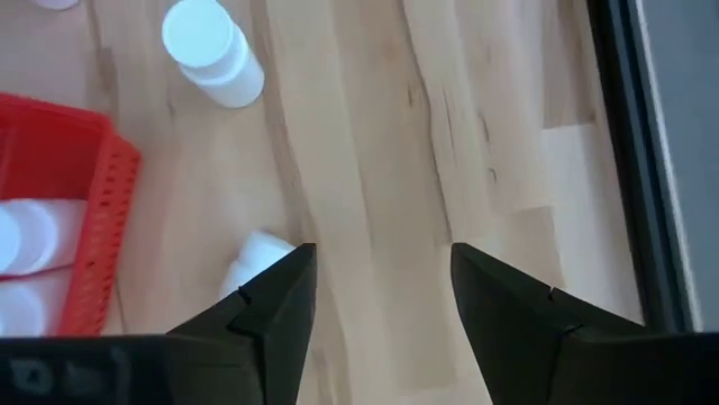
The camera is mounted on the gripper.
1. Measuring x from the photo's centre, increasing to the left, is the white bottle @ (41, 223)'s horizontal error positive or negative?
Positive
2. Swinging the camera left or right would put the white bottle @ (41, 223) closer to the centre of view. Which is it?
Left
